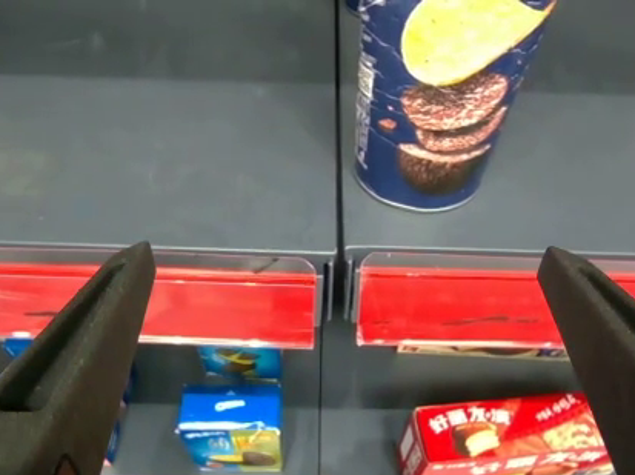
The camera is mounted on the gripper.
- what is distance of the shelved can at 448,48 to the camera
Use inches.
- 7.8 in
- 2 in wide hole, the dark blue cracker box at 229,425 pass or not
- no
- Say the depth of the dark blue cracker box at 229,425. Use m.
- 0.475 m
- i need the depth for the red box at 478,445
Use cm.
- 49.2 cm
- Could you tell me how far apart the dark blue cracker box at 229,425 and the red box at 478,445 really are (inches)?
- 9.6 in
